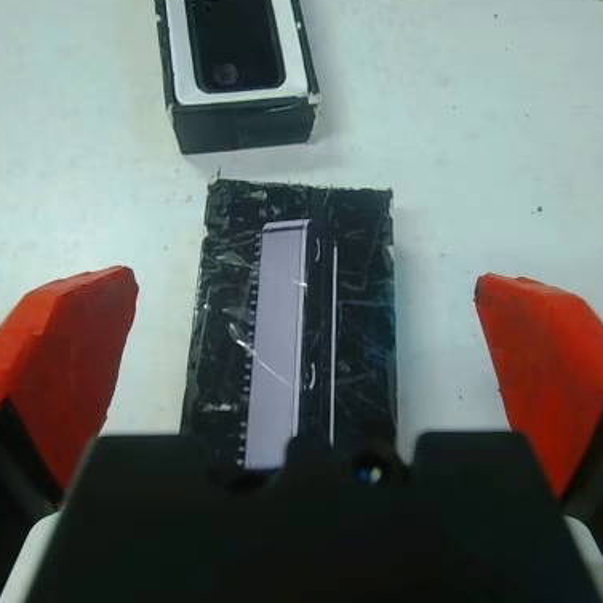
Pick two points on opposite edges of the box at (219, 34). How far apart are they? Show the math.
True size ≈ 5.0 cm
Edge pixels: (158, 42), (303, 24)
Size in the image = √((303 − 158)² + (42 − 24)²) = 146 px
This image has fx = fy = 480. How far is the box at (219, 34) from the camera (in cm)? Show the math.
Depth = focal length × true size / size in the image = 480 × 5.0 / 146 = 16.4 cm
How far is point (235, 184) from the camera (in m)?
0.143
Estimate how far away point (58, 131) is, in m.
0.178
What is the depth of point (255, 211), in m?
0.140
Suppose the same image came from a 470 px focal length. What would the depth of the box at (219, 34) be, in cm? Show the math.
Depth = focal length × true size / size in the image = 470 × 5.0 / 146 = 16.1 cm
